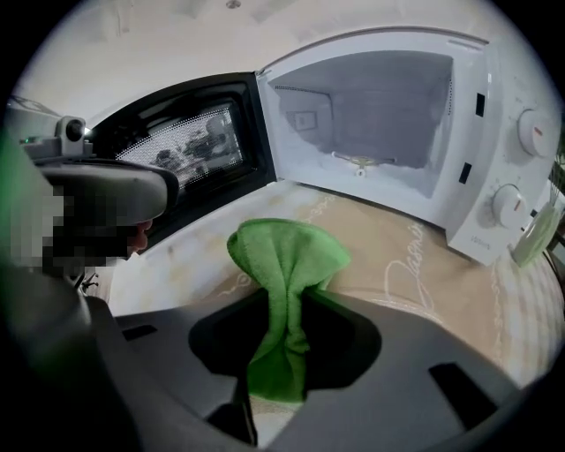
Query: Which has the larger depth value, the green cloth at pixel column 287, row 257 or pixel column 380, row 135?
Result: Pixel column 380, row 135, by depth.
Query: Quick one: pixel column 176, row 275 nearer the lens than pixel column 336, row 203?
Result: yes
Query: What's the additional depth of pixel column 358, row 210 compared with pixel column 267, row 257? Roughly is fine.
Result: 104mm farther.
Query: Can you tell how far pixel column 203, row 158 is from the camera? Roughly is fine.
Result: It's roughly 205mm from the lens.
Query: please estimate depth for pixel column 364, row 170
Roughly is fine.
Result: I'd estimate 212mm.
